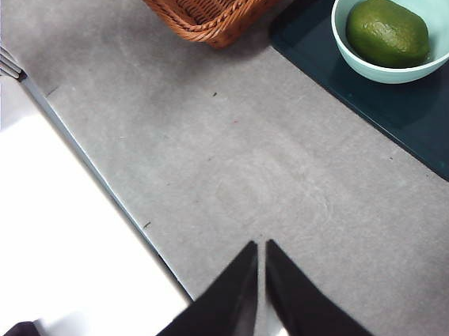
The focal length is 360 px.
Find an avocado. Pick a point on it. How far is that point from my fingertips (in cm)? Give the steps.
Where the fingertips would meet: pixel (262, 252), depth ≈ 12.3 cm
Avocado: pixel (388, 32), depth ≈ 32.6 cm
Forward = object depth - fingertip depth = 32.6 - 12.3 = 20.3 cm
Right of the fingertips ≈ 11.6 cm
Down from the fingertips ≈ -15.2 cm
Straight-line distance = √(forward² + right² + down²) = √(20.3² + 11.6² + (-15.2)²) = 27.9 cm
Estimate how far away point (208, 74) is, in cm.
40.9
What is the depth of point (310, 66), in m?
0.383
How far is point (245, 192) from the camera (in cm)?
35.4
